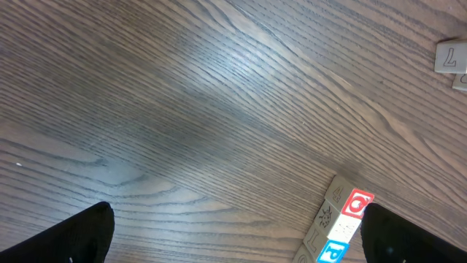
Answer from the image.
The side offset from the fingertips to the plain whitish cube at (336,225) works out to 106 millimeters right.
Measured along the approach axis, the fingertips are short of the whitish block at (451,50) by 170 millimeters.
In the left-right direction, the whitish block at (451,50) is displaced from the claw by 211 millimeters right.
